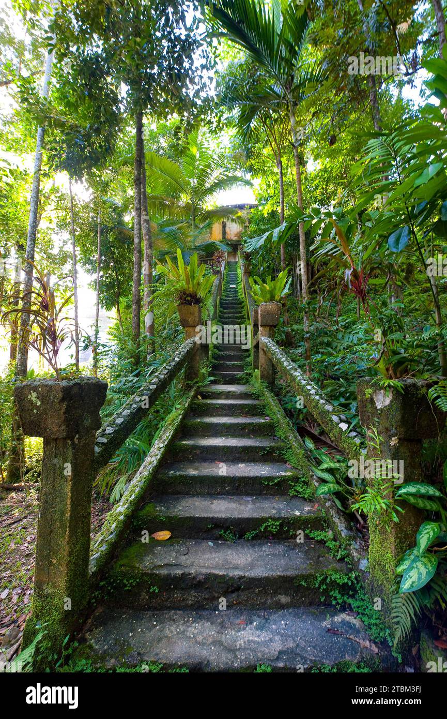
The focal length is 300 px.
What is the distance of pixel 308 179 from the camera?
7328 millimetres

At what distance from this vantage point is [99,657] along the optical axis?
1.44 metres

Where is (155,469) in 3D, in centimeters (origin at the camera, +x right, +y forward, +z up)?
(-58, 261, -94)

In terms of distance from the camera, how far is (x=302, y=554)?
6.50 ft

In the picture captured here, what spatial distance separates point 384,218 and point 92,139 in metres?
5.13

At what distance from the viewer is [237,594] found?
1.76m

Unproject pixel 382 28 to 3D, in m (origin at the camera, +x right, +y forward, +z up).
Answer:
(1.52, 2.91, 3.17)

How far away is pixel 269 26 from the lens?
4.26m

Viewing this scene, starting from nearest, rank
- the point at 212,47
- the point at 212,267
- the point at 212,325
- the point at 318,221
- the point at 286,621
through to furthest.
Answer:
the point at 286,621
the point at 318,221
the point at 212,47
the point at 212,325
the point at 212,267

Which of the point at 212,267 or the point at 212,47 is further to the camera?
the point at 212,267

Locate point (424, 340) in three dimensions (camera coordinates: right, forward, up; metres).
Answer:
(1.08, 1.64, 0.10)

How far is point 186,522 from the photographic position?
2182 mm

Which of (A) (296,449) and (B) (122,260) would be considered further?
(B) (122,260)

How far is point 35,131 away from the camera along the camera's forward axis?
5824mm

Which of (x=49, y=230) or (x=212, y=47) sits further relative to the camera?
(x=49, y=230)

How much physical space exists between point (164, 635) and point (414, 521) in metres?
1.38

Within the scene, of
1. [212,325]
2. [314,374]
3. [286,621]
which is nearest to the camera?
[286,621]

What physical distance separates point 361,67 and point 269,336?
10.2ft

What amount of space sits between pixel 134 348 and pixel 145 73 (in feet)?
12.8

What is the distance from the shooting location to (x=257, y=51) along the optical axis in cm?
442

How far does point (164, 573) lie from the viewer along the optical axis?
1798 mm

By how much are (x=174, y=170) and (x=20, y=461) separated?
9841mm

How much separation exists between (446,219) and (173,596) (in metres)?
2.39
